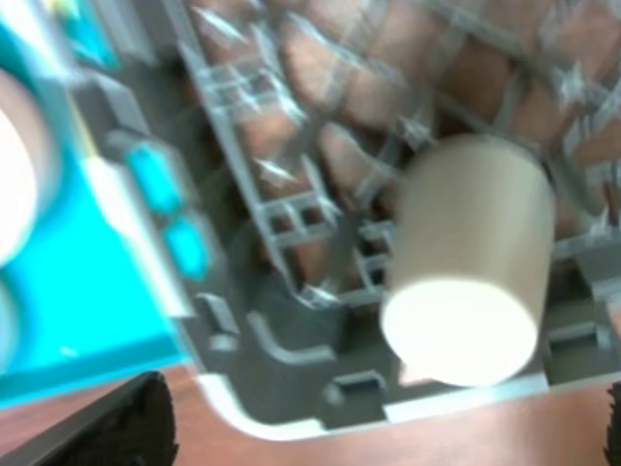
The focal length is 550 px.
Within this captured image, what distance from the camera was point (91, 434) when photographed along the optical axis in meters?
0.08

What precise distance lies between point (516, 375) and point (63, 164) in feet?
0.85

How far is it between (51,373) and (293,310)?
0.18 meters

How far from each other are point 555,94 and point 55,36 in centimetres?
20.5

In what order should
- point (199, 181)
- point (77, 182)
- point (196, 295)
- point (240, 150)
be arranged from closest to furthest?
point (196, 295), point (199, 181), point (240, 150), point (77, 182)

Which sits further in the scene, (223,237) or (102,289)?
(102,289)

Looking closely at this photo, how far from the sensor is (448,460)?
0.37 meters

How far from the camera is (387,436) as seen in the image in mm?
368

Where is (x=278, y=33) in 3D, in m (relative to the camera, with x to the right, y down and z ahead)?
(-0.015, -0.095, 0.262)

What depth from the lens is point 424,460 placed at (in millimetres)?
371

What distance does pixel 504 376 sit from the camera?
0.654ft

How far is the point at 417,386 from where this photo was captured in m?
0.23

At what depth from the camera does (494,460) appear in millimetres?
359

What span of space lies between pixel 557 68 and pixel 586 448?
0.808 feet

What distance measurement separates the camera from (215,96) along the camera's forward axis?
27.7 cm

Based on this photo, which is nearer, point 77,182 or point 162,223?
point 162,223

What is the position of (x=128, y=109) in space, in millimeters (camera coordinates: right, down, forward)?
(-67, -46, 215)

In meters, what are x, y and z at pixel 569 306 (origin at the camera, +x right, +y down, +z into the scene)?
(0.114, 0.033, 0.233)

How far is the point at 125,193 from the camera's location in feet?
0.68

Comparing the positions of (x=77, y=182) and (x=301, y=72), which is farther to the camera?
(x=77, y=182)

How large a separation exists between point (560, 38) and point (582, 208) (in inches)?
3.59

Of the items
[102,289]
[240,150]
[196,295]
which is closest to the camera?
[196,295]

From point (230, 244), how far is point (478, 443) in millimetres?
216
